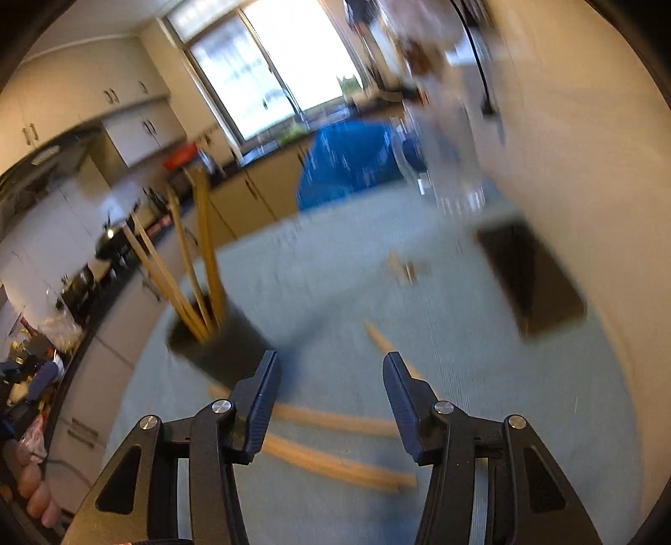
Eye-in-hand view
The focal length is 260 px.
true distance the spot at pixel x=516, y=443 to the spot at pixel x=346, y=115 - 1.45 m
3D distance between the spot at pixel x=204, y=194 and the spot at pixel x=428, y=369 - 0.25 m
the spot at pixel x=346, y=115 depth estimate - 1.13 m
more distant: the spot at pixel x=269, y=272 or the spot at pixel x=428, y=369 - the spot at pixel x=269, y=272
